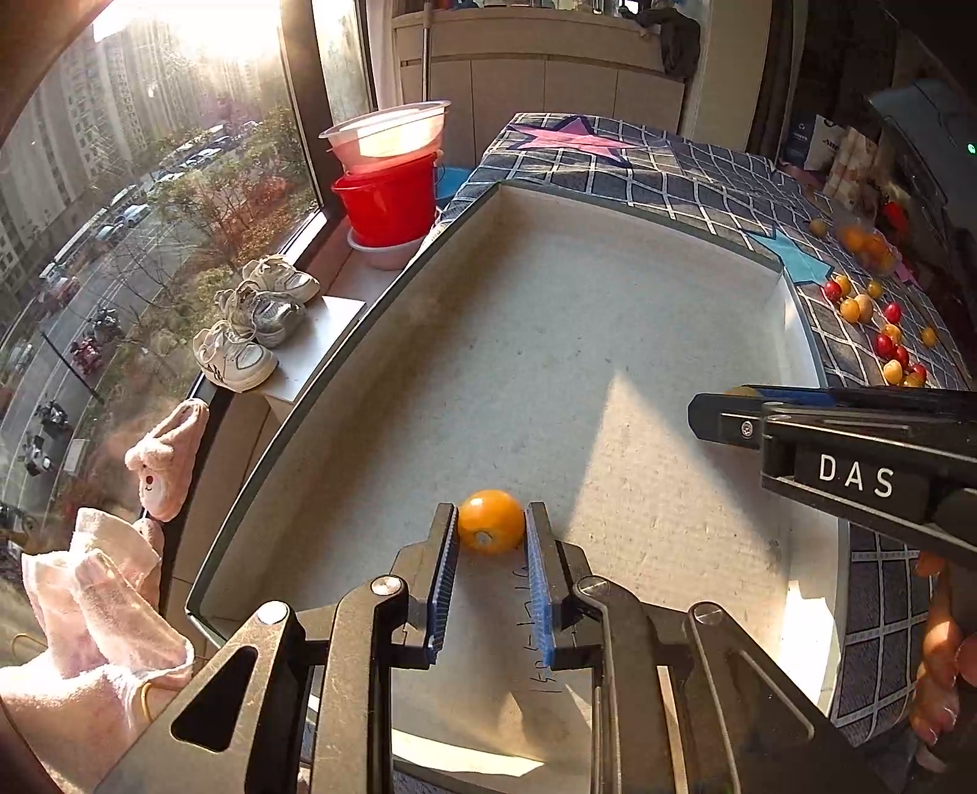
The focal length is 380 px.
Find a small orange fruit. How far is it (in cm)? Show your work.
Position in the image: (490, 517)
Edge pixels: (491, 490), (491, 553)
Size in the image = 553 − 490 = 63 px
True size ≈ 2.0 cm
Distance = focal length × true size ÷ size in the image = 380 × 2.0 ÷ 63 = 12.1 cm
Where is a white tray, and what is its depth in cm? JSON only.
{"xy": [541, 351], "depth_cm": 17.5}
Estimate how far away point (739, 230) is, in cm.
27.5
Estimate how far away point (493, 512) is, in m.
0.11
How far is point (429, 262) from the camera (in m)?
0.17
